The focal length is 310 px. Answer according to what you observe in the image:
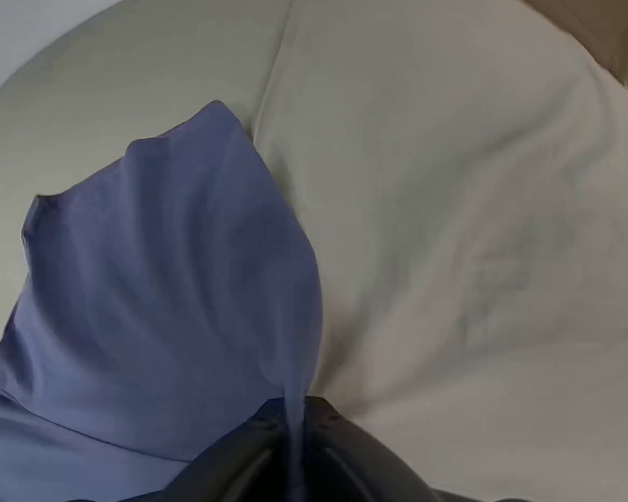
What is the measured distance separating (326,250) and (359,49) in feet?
0.56

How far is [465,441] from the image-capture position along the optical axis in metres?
0.09

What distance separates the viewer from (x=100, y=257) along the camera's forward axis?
0.16 meters

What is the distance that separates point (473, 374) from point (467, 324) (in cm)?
2.1

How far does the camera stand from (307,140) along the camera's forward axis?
0.533 ft

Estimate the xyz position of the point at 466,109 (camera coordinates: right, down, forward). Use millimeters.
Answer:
(95, -89, 164)

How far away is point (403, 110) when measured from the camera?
0.546ft

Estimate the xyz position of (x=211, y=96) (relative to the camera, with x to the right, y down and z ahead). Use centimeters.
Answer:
(-7.1, -11.3, 19.5)

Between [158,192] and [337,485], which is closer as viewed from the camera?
[337,485]

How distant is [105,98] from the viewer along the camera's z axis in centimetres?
22.9

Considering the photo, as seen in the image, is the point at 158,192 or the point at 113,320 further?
the point at 158,192

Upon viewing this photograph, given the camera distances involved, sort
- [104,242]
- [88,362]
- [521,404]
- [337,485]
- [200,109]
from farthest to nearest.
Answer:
[200,109]
[104,242]
[88,362]
[521,404]
[337,485]

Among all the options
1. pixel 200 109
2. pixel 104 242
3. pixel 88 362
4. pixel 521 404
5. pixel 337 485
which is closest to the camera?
pixel 337 485

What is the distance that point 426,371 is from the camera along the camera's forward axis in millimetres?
107

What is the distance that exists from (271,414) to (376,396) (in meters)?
0.04

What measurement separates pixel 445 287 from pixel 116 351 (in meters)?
0.17

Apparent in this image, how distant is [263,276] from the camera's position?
5.37 inches

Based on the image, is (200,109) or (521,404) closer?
(521,404)

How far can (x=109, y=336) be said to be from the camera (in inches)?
5.49

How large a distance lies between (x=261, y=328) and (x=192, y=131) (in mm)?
134

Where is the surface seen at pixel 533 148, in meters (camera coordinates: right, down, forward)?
(0.132, -0.064, 0.148)

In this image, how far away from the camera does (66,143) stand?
0.691 ft

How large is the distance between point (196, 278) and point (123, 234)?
2.40 inches
